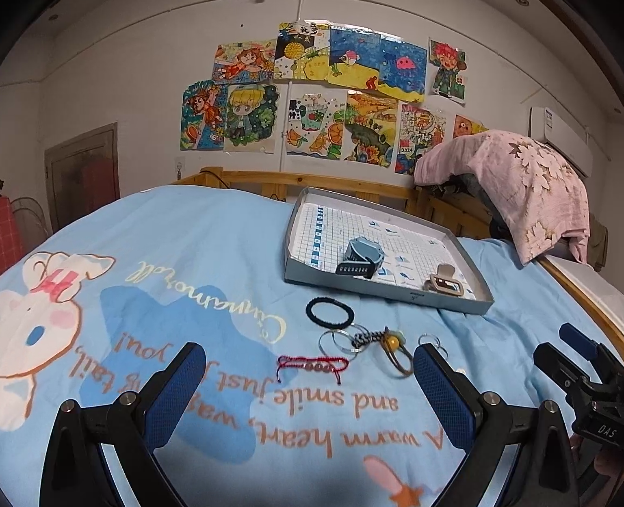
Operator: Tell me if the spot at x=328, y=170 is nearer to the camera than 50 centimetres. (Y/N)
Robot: N
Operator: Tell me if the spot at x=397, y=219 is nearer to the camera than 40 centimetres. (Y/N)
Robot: N
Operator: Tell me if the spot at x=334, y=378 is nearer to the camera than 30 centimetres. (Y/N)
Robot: Y
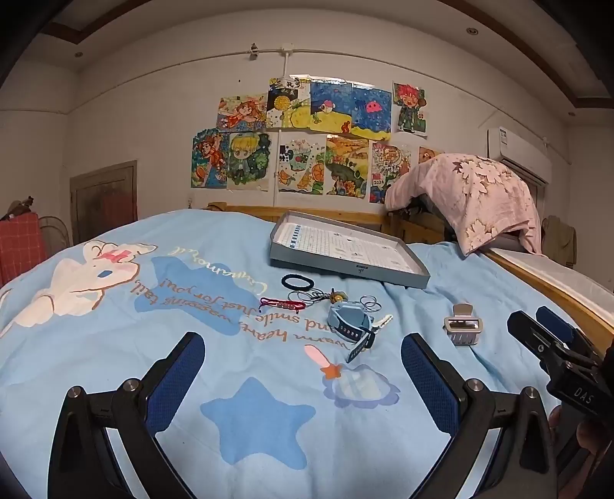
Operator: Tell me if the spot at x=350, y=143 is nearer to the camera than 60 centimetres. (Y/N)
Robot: N
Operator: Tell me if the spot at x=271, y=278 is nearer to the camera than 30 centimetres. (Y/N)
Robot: N
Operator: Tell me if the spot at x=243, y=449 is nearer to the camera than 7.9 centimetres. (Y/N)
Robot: N
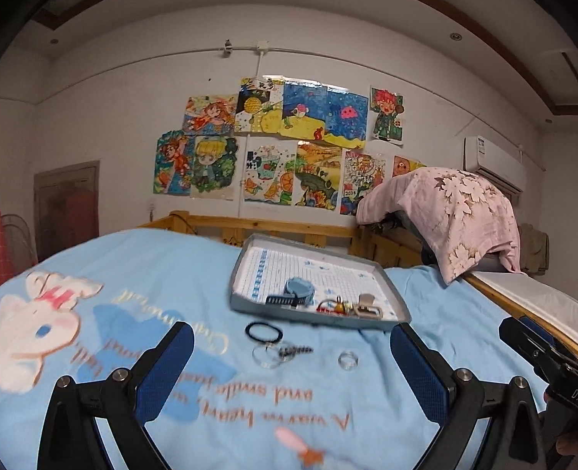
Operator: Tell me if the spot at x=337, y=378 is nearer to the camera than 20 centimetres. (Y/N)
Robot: N
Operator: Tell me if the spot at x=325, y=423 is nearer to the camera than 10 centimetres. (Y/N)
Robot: N
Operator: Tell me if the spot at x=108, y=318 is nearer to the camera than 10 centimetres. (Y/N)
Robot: N
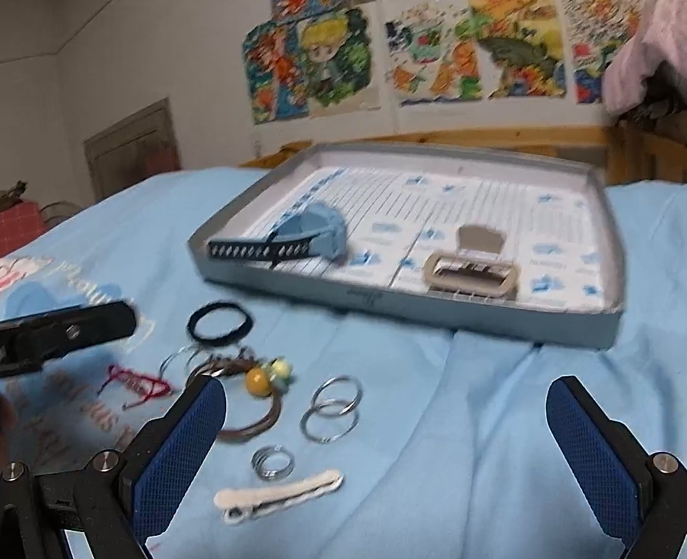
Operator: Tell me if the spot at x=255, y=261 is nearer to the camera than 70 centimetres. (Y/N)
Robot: Y
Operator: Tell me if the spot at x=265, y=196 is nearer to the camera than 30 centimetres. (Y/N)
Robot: N
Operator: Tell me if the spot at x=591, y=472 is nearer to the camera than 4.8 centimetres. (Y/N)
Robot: N
